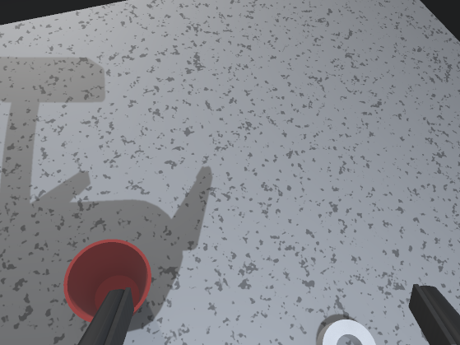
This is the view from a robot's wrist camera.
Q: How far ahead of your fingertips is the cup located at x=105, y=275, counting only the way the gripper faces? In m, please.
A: roughly 0.230 m
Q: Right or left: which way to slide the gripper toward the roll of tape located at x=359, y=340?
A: right
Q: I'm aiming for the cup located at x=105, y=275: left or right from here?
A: left
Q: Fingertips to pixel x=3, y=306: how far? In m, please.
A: roughly 0.378 m
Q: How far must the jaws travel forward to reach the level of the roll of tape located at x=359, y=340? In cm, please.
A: roughly 21.0 cm
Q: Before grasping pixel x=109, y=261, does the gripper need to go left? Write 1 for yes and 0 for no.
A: 1
